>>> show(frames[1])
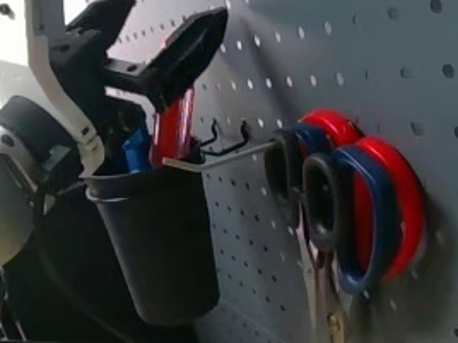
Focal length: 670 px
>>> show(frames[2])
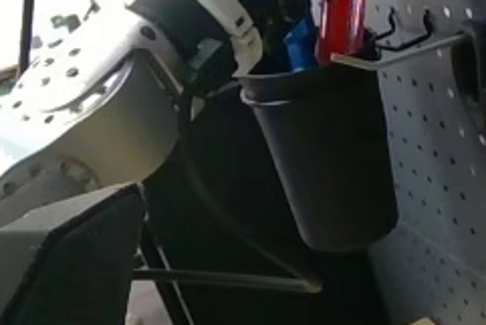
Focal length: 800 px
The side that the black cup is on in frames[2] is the right.
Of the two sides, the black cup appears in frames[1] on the left.
